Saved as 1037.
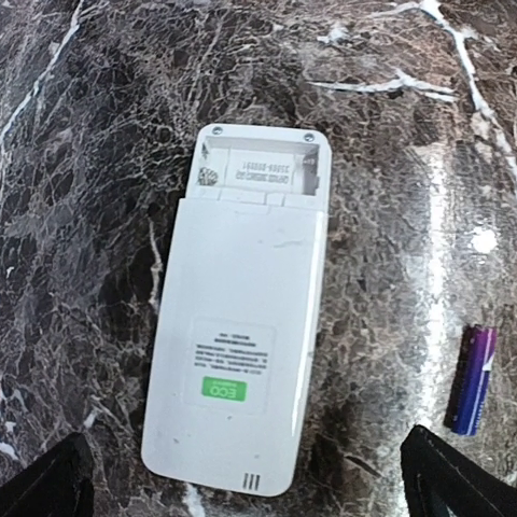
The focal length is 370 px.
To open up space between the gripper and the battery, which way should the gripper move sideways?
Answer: Left
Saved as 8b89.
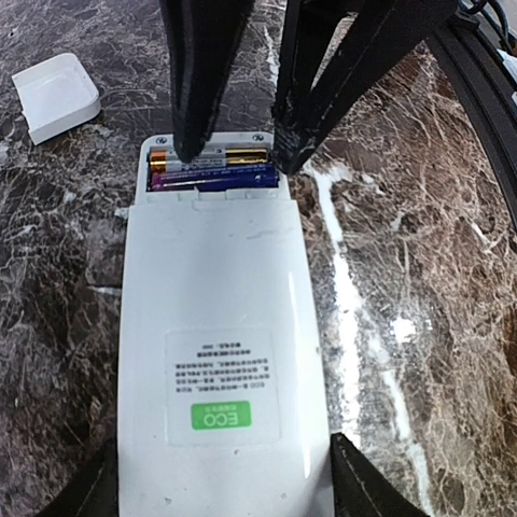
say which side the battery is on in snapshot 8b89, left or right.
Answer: Left
